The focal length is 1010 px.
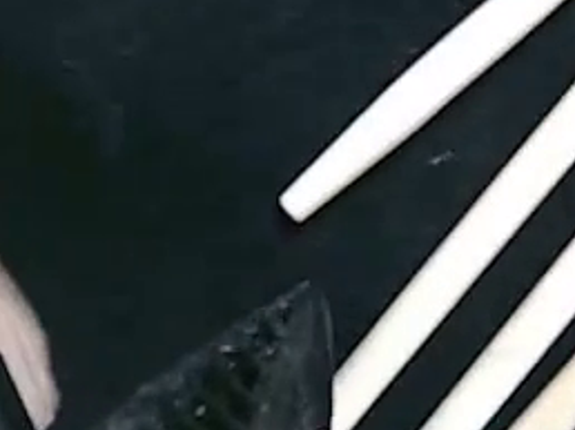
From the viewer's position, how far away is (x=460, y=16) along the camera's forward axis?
11.7 cm

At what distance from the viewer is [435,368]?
0.404ft

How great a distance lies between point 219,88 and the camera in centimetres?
12.3

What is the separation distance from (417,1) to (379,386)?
0.047 metres

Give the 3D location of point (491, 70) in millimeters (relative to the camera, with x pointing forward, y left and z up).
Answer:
(117, -24, 17)

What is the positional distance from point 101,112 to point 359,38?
1.29 inches

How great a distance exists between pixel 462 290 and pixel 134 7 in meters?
0.052

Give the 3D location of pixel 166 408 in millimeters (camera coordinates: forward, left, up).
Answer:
(106, 12, -20)

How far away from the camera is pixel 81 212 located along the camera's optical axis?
128mm

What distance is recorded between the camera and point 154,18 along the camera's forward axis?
4.85 inches

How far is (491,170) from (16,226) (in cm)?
5.9

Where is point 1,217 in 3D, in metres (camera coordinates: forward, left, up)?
(0.130, 0.035, 0.000)

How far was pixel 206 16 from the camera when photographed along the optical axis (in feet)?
0.401

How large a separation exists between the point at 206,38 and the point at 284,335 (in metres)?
0.037

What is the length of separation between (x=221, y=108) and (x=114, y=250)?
22 mm

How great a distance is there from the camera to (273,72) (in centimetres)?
12.2

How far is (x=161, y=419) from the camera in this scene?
0.104 metres

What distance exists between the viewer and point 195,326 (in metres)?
0.128
